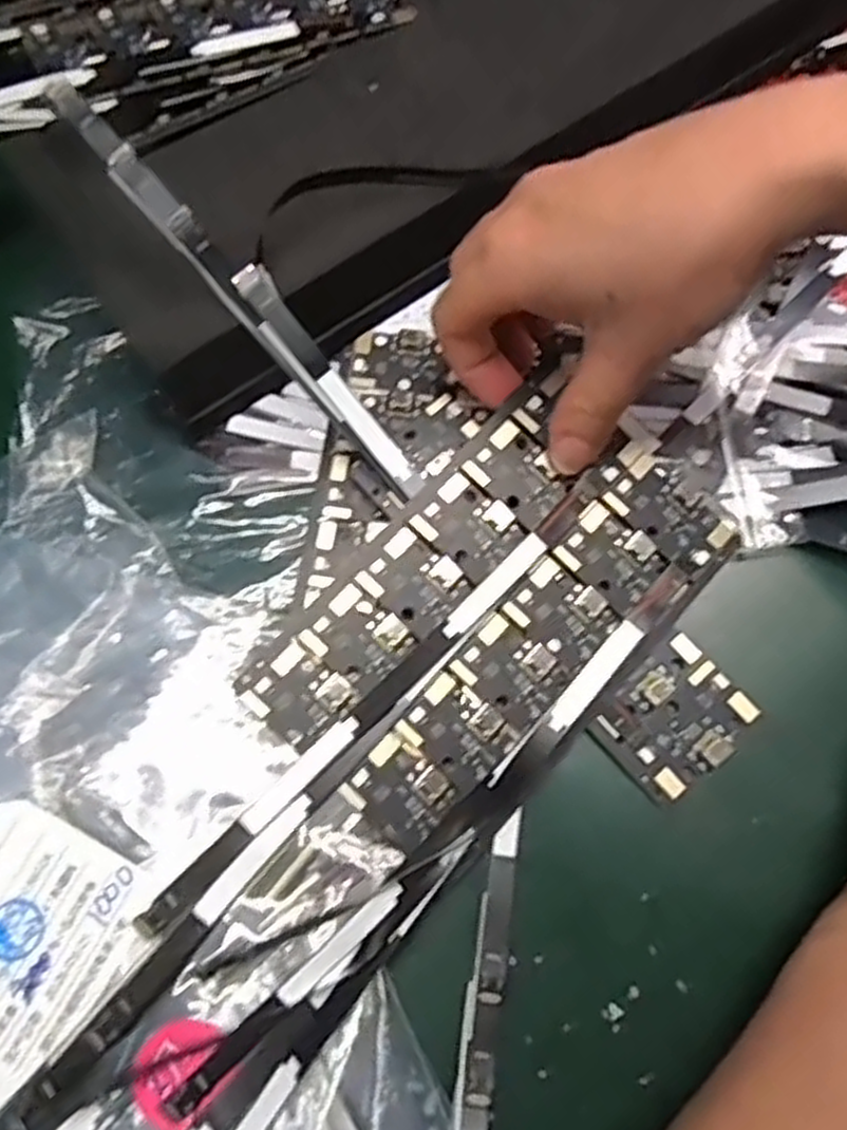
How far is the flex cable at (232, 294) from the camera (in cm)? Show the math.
Endpoints: (55, 82), (422, 484)
Actual size ≈ 15.3 cm
Size in pixels = √((422 − 55)² + (484 − 82)²) = 544 px
Focal length ≈ 820 px
Distance = focal length × actual size / size in pixels = 820 × 15.3 / 544 = 23.1 cm
